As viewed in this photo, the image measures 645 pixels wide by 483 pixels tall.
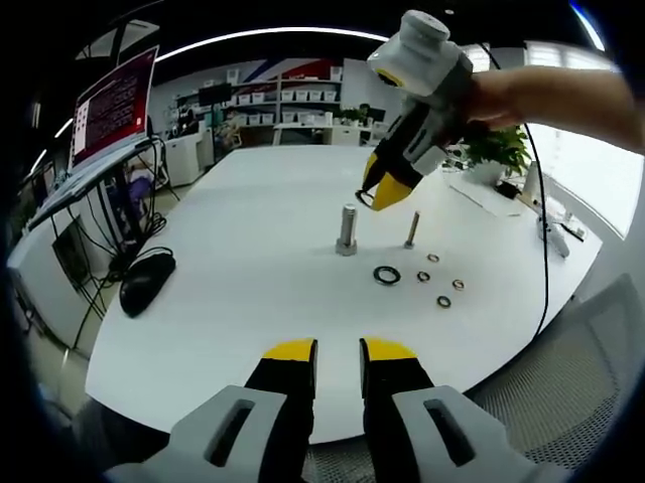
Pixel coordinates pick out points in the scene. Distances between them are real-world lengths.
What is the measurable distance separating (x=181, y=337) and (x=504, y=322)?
383mm

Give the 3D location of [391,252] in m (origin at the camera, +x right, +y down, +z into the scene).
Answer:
(0.086, 0.011, 0.310)

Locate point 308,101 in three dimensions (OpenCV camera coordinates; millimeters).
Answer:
(-602, -3433, 4212)

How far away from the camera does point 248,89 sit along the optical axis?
12.582ft

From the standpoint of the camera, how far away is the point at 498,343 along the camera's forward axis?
0.568 ft

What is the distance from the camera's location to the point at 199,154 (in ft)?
9.959

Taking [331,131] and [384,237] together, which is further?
[331,131]

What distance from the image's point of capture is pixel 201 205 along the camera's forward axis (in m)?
0.413

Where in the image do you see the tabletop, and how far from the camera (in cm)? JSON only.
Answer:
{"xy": [252, 282], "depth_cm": 24.4}

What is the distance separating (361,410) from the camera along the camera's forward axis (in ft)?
0.435

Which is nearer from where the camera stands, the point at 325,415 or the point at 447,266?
the point at 325,415

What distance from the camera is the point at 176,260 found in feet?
0.859

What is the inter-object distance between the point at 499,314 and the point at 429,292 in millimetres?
110

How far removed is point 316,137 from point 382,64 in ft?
12.594

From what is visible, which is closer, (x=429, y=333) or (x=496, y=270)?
(x=429, y=333)

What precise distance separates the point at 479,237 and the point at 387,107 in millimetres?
5506

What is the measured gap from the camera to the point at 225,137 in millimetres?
3339

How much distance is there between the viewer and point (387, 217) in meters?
0.400

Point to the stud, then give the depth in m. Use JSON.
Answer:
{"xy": [347, 229], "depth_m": 0.282}
